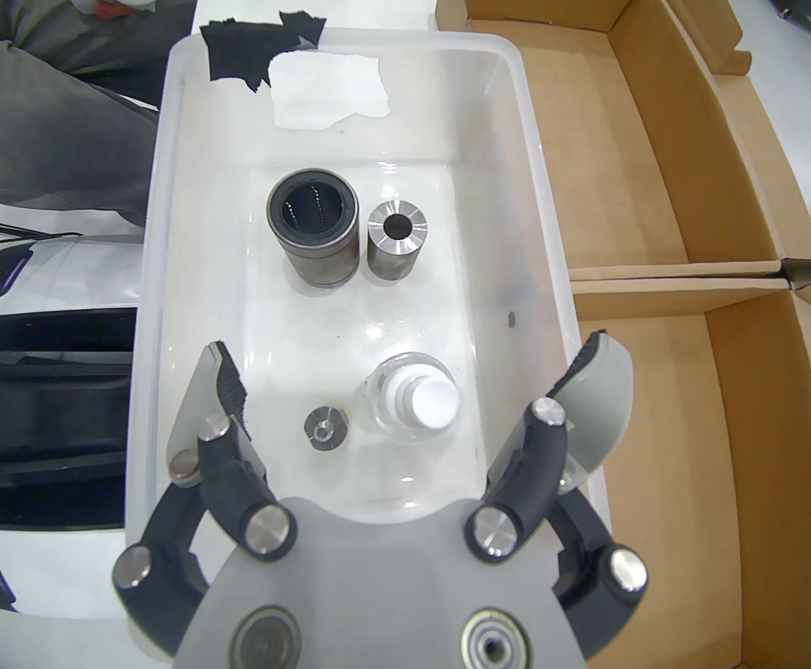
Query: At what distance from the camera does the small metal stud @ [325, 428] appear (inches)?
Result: That's 6.6 inches.
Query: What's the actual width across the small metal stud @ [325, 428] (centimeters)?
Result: Something like 2.3 centimeters.
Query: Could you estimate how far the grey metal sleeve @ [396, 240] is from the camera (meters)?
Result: Its depth is about 0.191 meters.
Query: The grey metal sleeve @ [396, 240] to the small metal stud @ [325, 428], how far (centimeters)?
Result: Estimated: 11.9 centimeters.
